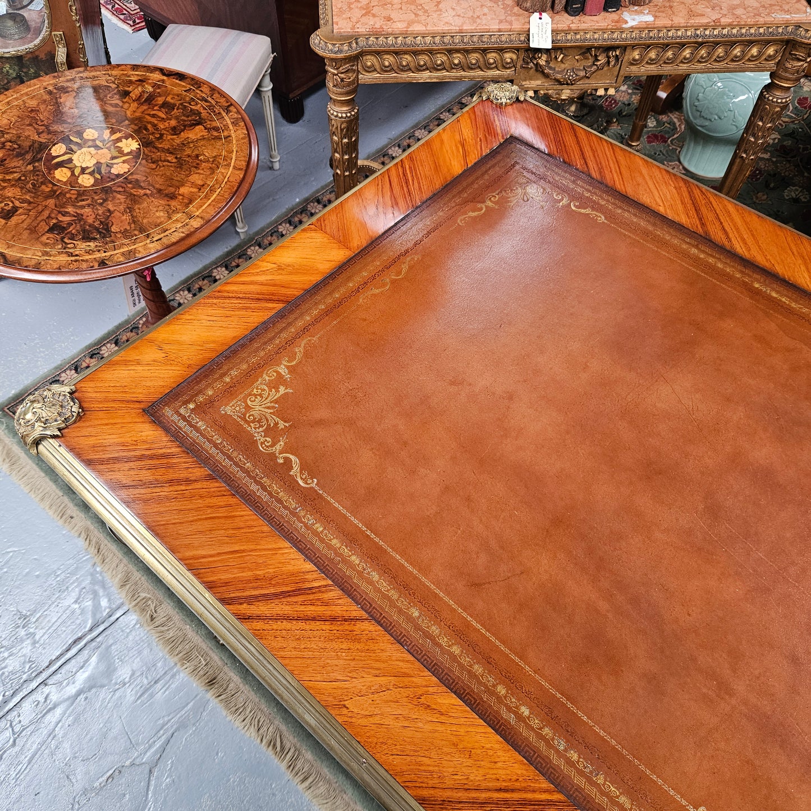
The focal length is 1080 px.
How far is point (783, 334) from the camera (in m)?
2.619
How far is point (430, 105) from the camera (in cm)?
418.7
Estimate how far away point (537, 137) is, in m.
2.974
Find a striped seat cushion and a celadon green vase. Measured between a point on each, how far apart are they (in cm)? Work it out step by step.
Striped seat cushion: pixel (214, 56), depth ≈ 339.2 cm
Celadon green vase: pixel (717, 118), depth ≈ 368.3 cm
Difference across the image ≈ 166.2 cm
Depth difference = 368.3 - 339.2 = 29.1 cm
Total distance = √(difference across the image² + depth difference²) = √(166.2² + 29.1²) = 168.7 cm
